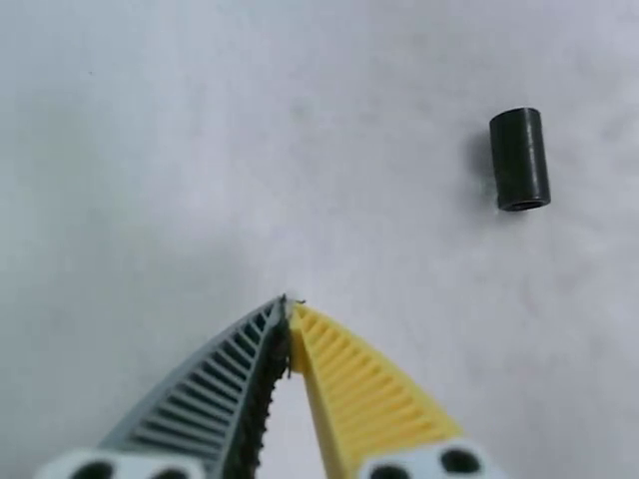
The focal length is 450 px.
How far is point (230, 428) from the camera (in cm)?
8.3
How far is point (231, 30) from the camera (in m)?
0.19
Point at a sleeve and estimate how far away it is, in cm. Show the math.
Pixel: (519, 161)
Opposite edges: (492, 162), (545, 156)
Span in pixels = sqrt((545 - 492)^2 + (162 - 156)^2) = 53 px
Physical span ≈ 1.8 cm
Distance = focal length * physical span / span in pixels = 450 * 1.8 / 53 = 15.3 cm
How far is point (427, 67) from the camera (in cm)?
18.0
